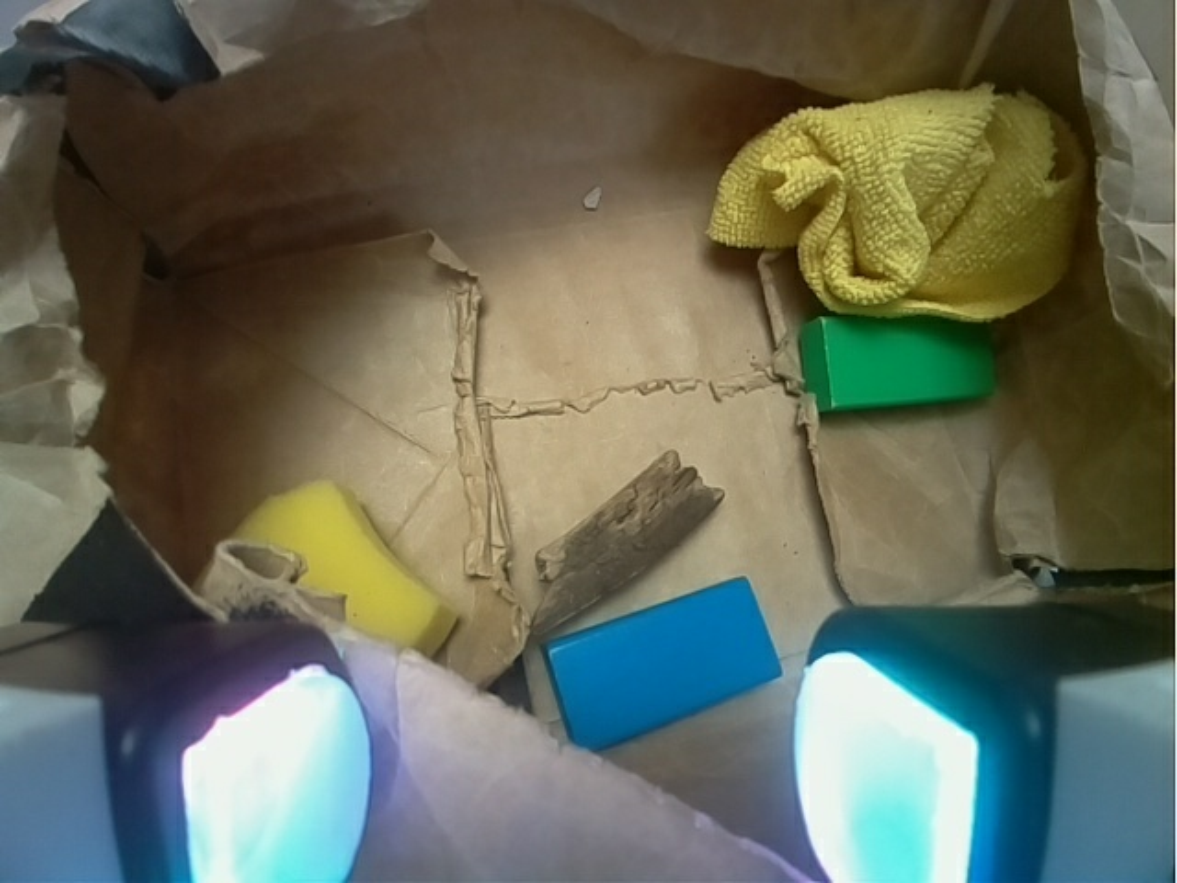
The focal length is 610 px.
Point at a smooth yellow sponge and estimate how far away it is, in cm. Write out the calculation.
Pixel: (320, 523)
Opposite edges: (270, 497), (450, 632)
Apparent size = √((450 − 270)² + (632 − 497)²) = 225 px
Actual size ≈ 5.6 cm
Depth = focal length × actual size / apparent size = 610 × 5.6 / 225 = 15.2 cm
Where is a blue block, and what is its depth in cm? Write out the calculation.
Pixel: (635, 672)
Opposite edges: (559, 700), (766, 630)
Apparent size = √((766 − 559)² + (700 − 630)²) = 219 px
Actual size ≈ 6.3 cm
Depth = focal length × actual size / apparent size = 610 × 6.3 / 219 = 17.5 cm
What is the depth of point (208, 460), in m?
0.18
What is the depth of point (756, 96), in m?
0.20
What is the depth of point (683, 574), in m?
0.18
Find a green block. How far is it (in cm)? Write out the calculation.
Pixel: (859, 363)
Opposite edges: (802, 364), (994, 364)
Apparent size = 994 − 802 = 192 px
Actual size ≈ 6.4 cm
Depth = focal length × actual size / apparent size = 610 × 6.4 / 192 = 20.3 cm
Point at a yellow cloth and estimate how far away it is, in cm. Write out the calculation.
Pixel: (929, 203)
Opposite edges: (719, 191), (1078, 207)
Apparent size = √((1078 − 719)² + (207 − 191)²) = 359 px
Actual size ≈ 9.7 cm
Depth = focal length × actual size / apparent size = 610 × 9.7 / 359 = 16.5 cm
